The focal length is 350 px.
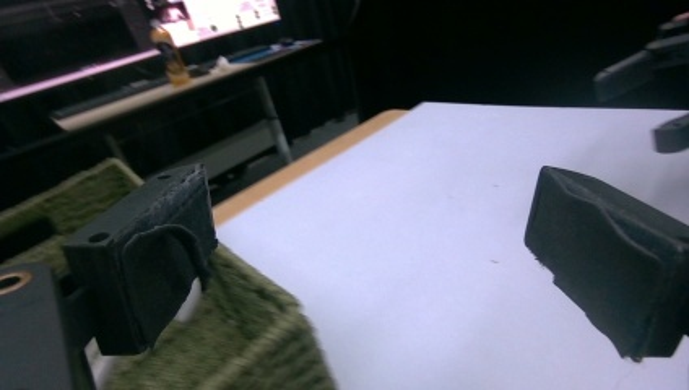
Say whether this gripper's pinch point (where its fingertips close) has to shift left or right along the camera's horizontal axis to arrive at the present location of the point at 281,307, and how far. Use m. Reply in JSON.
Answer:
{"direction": "left", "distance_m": 0.036}

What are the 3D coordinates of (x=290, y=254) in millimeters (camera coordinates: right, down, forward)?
(-59, 64, 381)

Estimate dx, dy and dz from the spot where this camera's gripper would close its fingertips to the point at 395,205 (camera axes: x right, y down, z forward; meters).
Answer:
(0.050, 0.010, 0.304)

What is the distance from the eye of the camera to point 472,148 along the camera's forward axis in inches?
19.61

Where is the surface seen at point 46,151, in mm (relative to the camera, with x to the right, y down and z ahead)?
(-720, -105, 844)

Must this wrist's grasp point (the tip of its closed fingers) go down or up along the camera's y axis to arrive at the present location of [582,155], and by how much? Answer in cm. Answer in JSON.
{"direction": "up", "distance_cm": 5.0}

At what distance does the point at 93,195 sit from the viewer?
1.305ft

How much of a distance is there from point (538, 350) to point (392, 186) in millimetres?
264

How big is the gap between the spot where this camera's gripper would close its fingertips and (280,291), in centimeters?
6.8

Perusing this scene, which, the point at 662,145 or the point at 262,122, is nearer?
the point at 662,145

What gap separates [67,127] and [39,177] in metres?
0.519

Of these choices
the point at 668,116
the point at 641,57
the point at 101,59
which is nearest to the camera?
the point at 641,57

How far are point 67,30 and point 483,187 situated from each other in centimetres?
165.5

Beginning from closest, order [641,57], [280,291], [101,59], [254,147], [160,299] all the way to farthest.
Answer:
[160,299]
[280,291]
[641,57]
[101,59]
[254,147]

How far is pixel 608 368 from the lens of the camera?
0.689 feet

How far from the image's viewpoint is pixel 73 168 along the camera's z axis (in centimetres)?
136.0

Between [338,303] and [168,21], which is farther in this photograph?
[168,21]

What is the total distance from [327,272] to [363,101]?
4.540 feet

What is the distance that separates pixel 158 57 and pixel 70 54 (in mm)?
322

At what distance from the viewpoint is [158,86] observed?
133.8cm

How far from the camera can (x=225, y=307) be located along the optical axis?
309 millimetres

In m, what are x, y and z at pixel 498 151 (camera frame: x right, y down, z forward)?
(0.207, -0.059, 0.475)

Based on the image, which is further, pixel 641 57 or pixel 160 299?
pixel 641 57

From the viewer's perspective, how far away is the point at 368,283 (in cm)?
31.7

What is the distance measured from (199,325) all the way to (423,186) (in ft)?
0.954

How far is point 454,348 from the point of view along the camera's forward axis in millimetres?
244

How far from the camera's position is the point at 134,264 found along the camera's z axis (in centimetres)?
6.5
